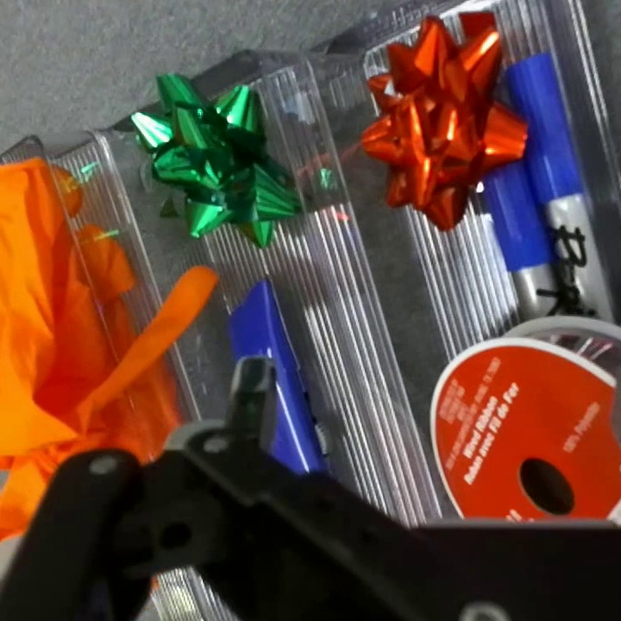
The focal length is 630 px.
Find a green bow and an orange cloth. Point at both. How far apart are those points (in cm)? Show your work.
Green bow: at (218, 168), depth ≈ 22.0 cm
Orange cloth: at (28, 345), depth ≈ 20.1 cm
Difference in the image plane ≈ 8.3 cm
Depth difference = 22.0 - 20.1 = 1.9 cm
Total distance = √(difference in the image plane² + depth difference²) = √(8.3² + 1.9²) = 8.5 cm
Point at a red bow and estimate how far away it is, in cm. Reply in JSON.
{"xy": [446, 122], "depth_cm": 20.2}
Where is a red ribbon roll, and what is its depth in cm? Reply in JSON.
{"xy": [498, 423], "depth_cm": 20.9}
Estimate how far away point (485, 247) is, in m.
0.23
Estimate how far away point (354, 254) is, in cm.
24.5
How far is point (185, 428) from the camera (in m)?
0.26
